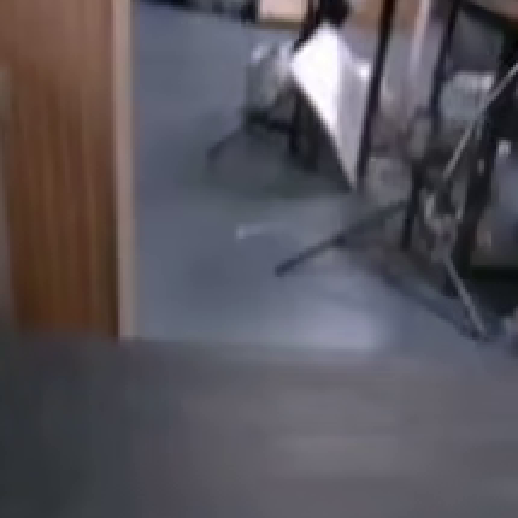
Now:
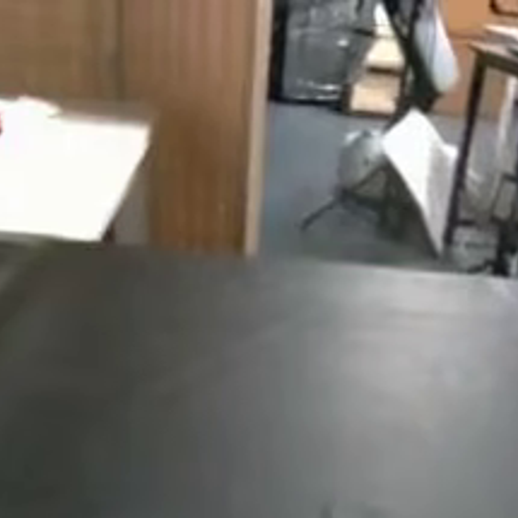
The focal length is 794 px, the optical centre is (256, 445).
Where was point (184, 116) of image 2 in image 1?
[42, 74]
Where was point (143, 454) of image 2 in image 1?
out of view
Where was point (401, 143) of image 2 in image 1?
[310, 67]
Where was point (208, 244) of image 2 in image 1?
[77, 233]
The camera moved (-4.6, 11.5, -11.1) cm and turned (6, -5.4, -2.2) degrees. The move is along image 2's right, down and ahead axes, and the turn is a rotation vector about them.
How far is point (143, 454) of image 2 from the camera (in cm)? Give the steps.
In image 1: out of view, so can't triangulate
Estimated depth: about 32.8 cm
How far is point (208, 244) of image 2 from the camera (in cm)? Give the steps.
In image 1: (77, 233)
Lens distortion: small
Corrected for the turn = (77, 233) rotated by (-6, 5.4, 2.2) degrees = (164, 318)
Parallax in y = 318 - 244 = 74 px
Pixels from centre = 318 - 445 = -127 px
Depth = (focal length * move down - pixels from centre * move ahead) / parallax = (794 * 11.5 - (-127) * (-11.1)) / 74 = (9131 - 1409.7) / 74 = 7721.3 / 74 = 104.3 cm
